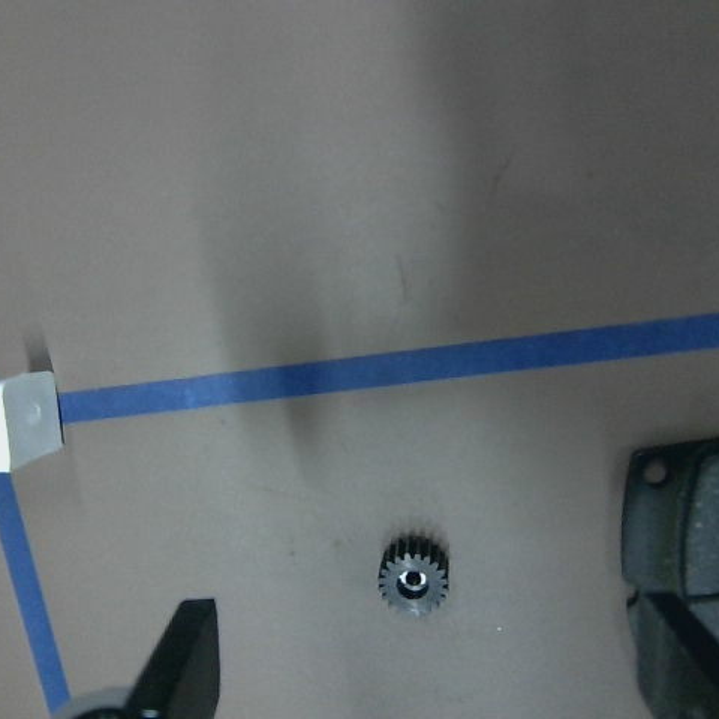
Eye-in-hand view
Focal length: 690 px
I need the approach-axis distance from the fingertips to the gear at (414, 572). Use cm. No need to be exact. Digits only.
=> 5
